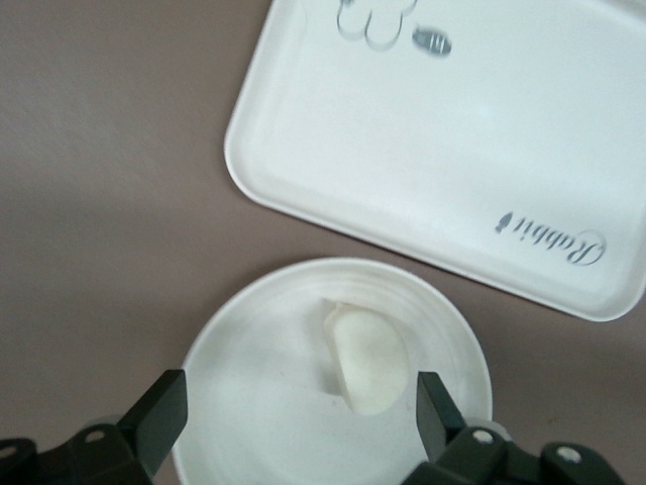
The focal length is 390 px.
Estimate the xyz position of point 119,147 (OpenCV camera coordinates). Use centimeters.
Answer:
(-12.7, -6.1, 23.9)

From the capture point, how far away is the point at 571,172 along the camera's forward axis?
0.901 ft

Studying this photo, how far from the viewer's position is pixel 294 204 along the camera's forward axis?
24.8 centimetres

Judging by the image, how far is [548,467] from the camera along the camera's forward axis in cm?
9.4

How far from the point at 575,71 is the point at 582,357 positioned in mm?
205

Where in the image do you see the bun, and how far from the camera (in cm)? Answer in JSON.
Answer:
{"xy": [366, 356], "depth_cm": 22.3}

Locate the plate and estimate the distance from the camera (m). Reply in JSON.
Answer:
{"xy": [251, 404], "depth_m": 0.250}

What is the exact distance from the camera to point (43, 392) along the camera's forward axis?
240 millimetres

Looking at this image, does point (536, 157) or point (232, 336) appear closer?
point (232, 336)

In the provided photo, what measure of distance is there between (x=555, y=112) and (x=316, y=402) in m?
0.26

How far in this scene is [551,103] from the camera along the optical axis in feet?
0.88

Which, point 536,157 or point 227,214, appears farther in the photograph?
point 536,157

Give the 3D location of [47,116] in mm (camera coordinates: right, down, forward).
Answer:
(-167, -78, 233)

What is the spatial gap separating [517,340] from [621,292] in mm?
87

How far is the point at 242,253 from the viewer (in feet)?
0.83

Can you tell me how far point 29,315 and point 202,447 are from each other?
0.434 ft

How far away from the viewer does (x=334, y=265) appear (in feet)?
0.77

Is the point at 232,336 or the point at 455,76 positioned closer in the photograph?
the point at 232,336

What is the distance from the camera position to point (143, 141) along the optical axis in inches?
9.48
